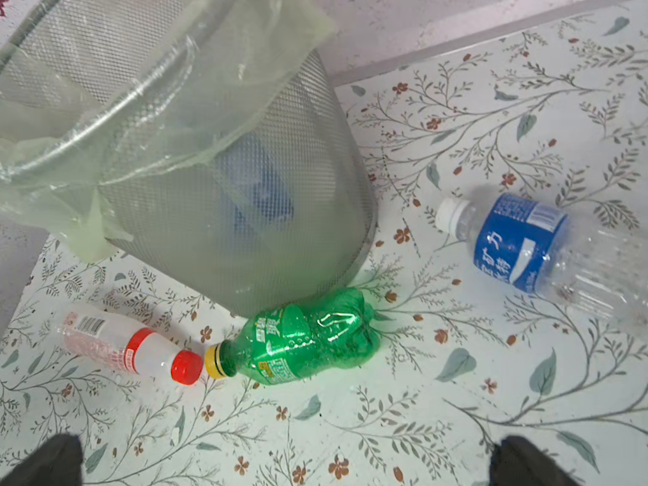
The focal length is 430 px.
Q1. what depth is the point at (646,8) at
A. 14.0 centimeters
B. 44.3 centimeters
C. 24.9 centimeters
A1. B.

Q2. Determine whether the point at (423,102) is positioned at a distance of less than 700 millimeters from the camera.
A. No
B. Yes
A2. B.

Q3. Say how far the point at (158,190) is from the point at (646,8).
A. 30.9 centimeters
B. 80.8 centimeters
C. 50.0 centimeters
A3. C.

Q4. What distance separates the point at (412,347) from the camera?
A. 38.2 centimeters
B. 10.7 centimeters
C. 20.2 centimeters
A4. A.

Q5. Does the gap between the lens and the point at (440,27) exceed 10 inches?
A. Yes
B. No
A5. A.

